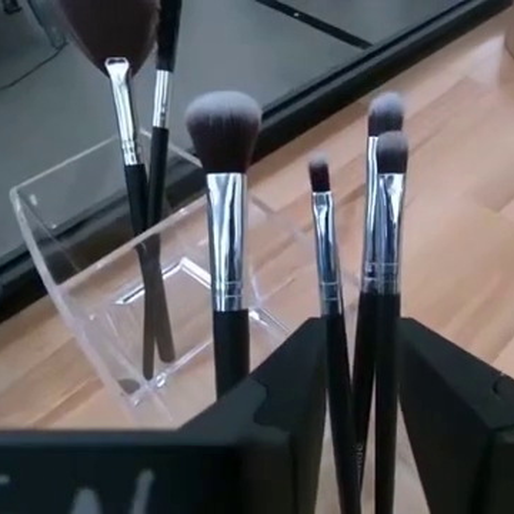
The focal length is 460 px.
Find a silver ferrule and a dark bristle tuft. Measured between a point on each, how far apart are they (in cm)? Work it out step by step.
Silver ferrule: at (119, 64), depth ≈ 17.2 cm
Dark bristle tuft: at (391, 142), depth ≈ 11.5 cm
Gap across the image ≈ 10.3 cm
Depth gap = 17.2 - 11.5 = 5.7 cm
Total distance = √(gap across the image² + depth gap²) = √(10.3² + 5.7²) = 11.8 cm
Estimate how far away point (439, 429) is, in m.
0.076
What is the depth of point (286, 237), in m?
0.253
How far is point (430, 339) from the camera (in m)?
0.089
